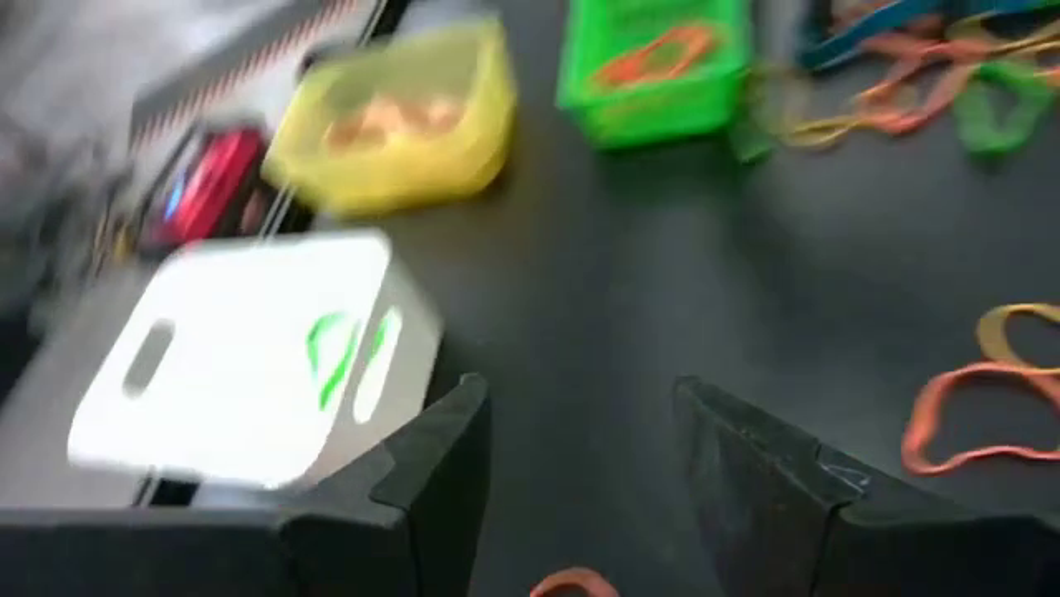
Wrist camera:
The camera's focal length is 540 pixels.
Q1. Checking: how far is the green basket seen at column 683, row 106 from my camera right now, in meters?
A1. Roughly 0.35 meters from the viewpoint.

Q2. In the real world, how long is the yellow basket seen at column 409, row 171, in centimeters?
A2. 20 centimeters.

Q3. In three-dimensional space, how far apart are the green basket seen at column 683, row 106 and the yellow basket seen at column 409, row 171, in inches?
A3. That's roughly 8 inches.

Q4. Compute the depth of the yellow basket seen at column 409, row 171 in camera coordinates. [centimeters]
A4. Maybe 41 centimeters.

